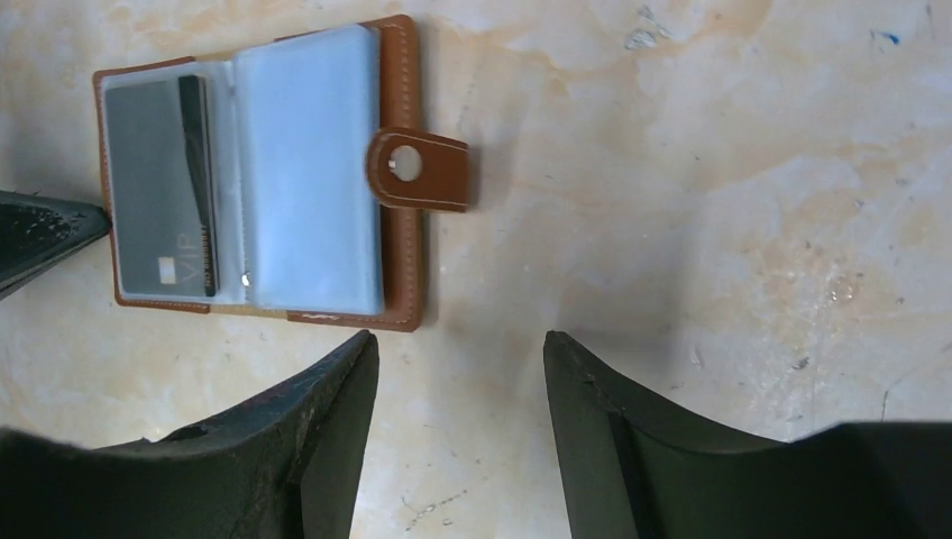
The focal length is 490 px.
Question: In this picture, the grey credit card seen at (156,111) is left of the gripper or right?
Answer: left

Question: whats the distance to the card holder seen at (414,171) from the gripper fingers
I need it in millimetres. Digits only.
Answer: 52

Question: What is the depth gap between the gripper fingertips and the grey credit card, along the approach direction only? I need it in millimetres. Digits only.
Answer: 92

